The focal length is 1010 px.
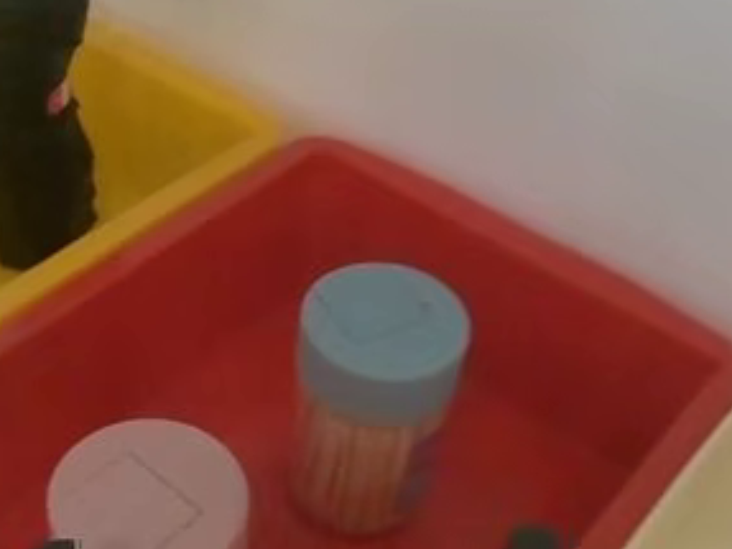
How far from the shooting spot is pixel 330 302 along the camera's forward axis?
0.301 metres

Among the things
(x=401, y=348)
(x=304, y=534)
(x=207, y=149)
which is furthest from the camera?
(x=207, y=149)

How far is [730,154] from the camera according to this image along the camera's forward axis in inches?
13.18

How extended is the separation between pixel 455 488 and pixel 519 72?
14.9 centimetres

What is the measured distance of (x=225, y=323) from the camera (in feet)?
1.268

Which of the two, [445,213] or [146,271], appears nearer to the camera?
[146,271]

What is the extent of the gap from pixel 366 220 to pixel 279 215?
0.034 metres

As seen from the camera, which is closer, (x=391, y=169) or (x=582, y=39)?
(x=582, y=39)

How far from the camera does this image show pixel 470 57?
1.238 feet

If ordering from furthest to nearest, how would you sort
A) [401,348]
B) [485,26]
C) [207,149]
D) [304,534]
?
[207,149], [485,26], [304,534], [401,348]

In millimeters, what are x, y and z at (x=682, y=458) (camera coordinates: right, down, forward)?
(91, 54, 301)

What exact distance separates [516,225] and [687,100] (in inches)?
2.85

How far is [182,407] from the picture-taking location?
36.8cm

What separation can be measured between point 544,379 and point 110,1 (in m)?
0.268

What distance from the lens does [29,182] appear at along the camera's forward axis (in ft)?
1.270

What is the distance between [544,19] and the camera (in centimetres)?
35.3

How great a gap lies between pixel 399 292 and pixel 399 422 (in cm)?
4.0

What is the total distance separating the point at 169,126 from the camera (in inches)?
16.83

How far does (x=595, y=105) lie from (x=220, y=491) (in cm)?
19.5

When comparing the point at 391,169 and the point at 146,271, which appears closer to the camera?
the point at 146,271

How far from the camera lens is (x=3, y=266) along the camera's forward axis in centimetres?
41.4

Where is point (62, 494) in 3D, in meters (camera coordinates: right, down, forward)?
(-0.074, 0.053, 0.235)

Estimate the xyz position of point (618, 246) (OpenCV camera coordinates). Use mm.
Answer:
(89, -9, 374)
